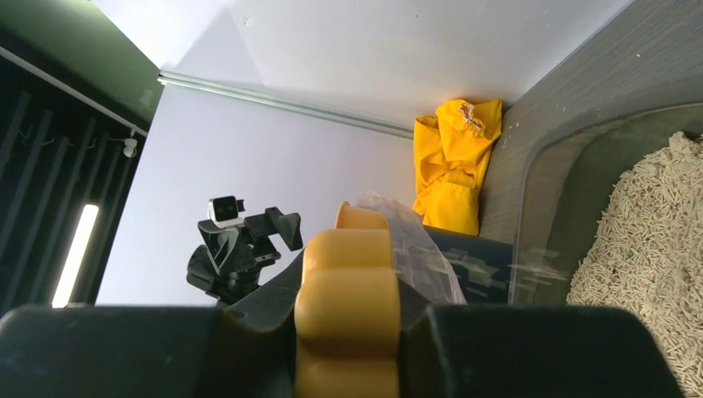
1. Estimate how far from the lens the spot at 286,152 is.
About 105.4cm from the camera.
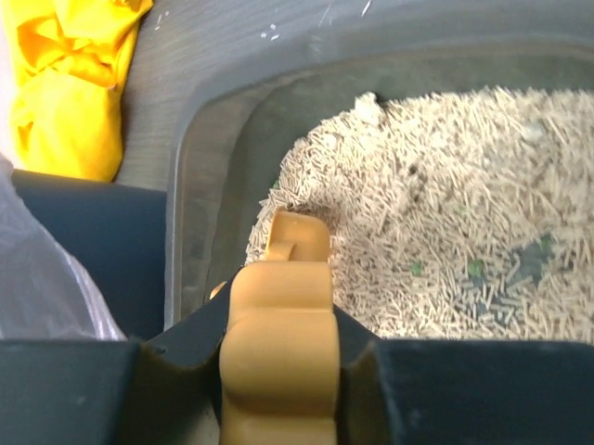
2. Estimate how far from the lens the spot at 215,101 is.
About 18.4cm from the camera.
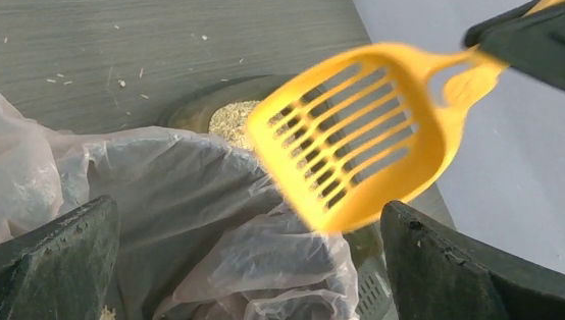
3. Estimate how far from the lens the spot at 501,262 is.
About 9.2cm from the camera.
